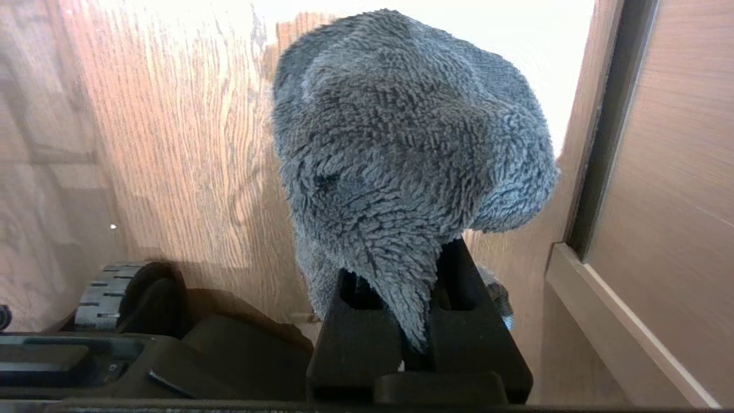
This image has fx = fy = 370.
### At what distance from the camera does the spot at pixel (184, 304) appear in centimetres? Digits only.
54.9

### Which is the more faraway one, the spot at pixel (597, 287) or the spot at pixel (104, 174)?
spot at pixel (104, 174)

### How far does the spot at pixel (149, 176) lie from the point of view of this shot in centimetres? Digits only.
47.4

### Find the distance between the spot at pixel (530, 271) and the camera. Answer in centimetres. Digits only.
50.8

